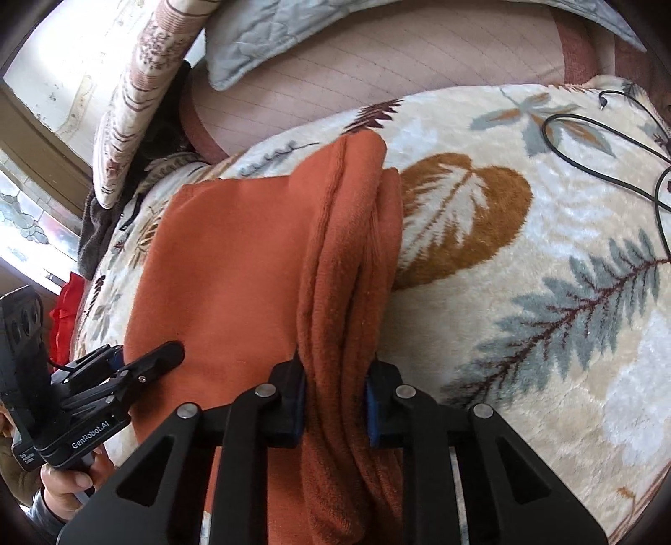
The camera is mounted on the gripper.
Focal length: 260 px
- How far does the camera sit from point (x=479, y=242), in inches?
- About 5.9 inches from the camera.
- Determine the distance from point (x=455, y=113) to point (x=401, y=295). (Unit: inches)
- I get 8.5 inches.
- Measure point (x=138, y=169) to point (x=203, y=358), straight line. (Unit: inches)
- It's about 24.1 inches.
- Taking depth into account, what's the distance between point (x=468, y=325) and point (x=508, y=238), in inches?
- That's roughly 2.6 inches.
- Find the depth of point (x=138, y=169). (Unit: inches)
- Its depth is about 18.6 inches.
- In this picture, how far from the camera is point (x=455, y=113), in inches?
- The depth is 8.5 inches.
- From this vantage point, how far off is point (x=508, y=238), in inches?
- That's 5.5 inches.
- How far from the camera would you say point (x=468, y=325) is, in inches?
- The depth is 5.3 inches.
